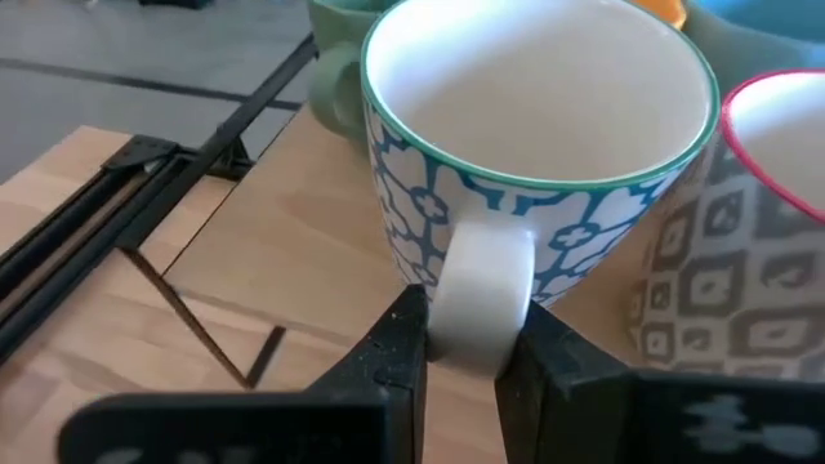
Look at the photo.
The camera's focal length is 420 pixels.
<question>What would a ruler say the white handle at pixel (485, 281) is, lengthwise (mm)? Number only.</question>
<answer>31</answer>
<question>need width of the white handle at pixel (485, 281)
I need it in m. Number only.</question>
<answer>0.017</answer>
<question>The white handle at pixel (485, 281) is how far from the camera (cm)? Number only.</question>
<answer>7.7</answer>
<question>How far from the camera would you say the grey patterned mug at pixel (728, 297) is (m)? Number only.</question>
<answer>0.125</answer>
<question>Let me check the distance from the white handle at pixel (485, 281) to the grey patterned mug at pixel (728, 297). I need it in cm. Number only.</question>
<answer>9.6</answer>
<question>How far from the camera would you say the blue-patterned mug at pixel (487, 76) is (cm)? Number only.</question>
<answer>12.6</answer>
